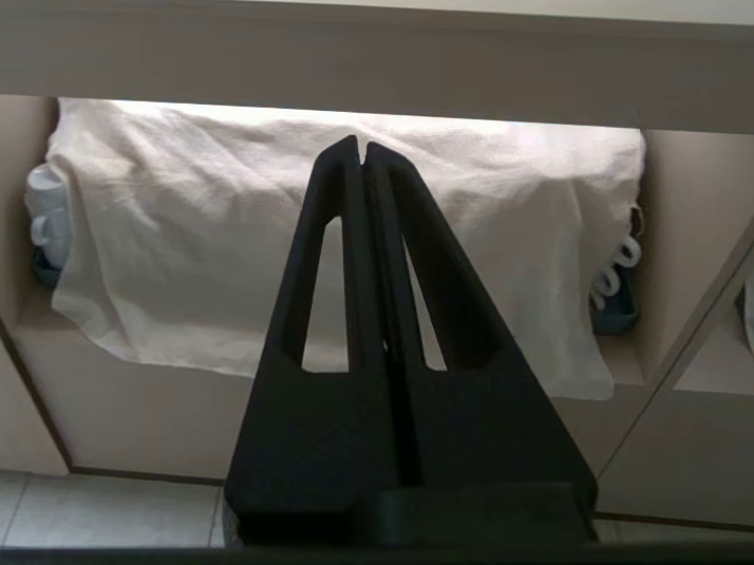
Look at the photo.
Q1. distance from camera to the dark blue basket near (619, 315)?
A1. 86.1 cm

